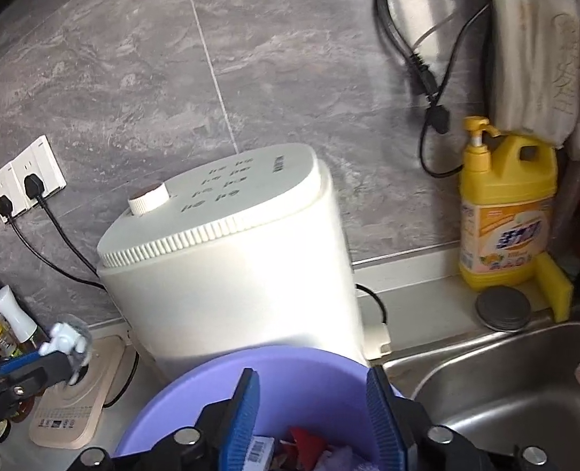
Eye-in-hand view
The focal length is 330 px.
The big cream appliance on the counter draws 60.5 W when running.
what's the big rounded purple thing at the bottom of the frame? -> It's a purple plastic basin or tub with some items inside.
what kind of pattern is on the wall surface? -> Grey marble-like mottling with pale veins
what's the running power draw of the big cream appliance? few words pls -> 60.5 W
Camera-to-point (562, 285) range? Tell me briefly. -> Point (562, 285) has a depth from the camera of 0.313 m.
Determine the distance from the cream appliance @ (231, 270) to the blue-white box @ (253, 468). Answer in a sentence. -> distance from the cream appliance @ (231, 270) to the blue-white box @ (253, 468) is roughly 0.138 m
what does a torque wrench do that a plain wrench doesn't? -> It lets you tighten a fastener to a set torque.
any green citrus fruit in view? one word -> No
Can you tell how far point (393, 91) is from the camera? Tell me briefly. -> The picture puts point (393, 91) at a depth of 0.361 m.
